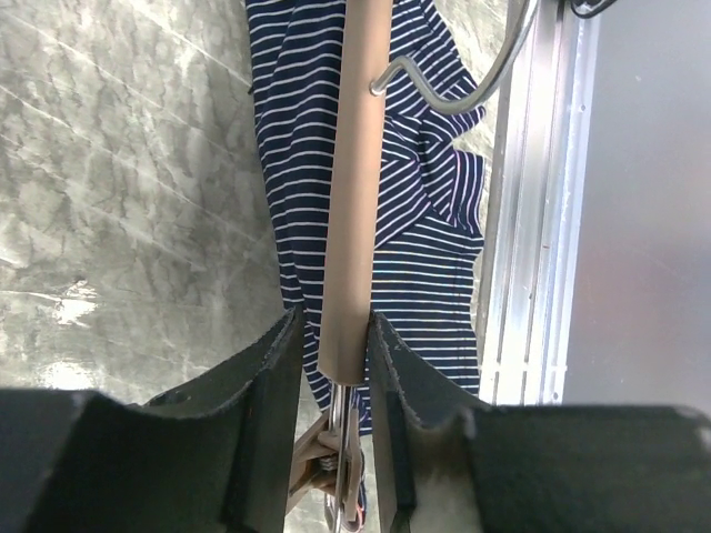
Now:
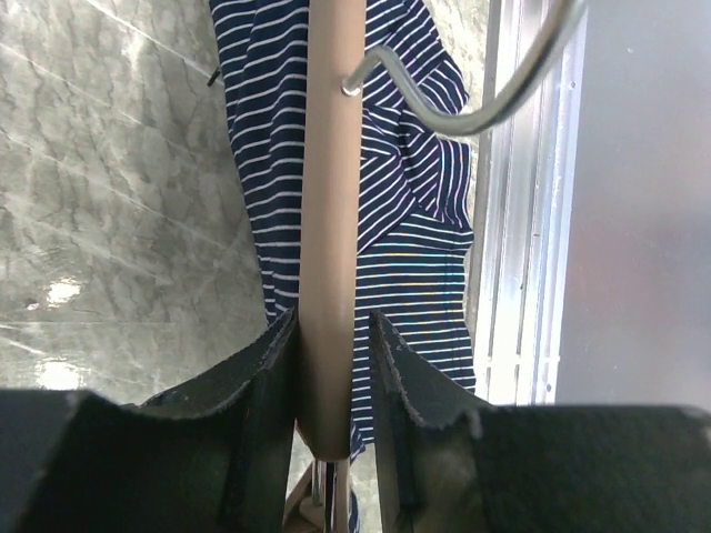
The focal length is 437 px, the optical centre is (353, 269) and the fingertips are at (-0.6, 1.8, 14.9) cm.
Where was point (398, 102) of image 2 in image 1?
[419, 112]
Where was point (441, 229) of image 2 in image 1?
[453, 233]
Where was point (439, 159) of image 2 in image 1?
[454, 167]
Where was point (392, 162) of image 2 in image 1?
[411, 167]
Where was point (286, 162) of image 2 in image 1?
[306, 155]
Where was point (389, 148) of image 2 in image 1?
[409, 153]
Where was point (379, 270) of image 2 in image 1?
[393, 266]
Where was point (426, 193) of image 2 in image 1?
[440, 198]
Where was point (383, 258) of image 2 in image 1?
[397, 255]
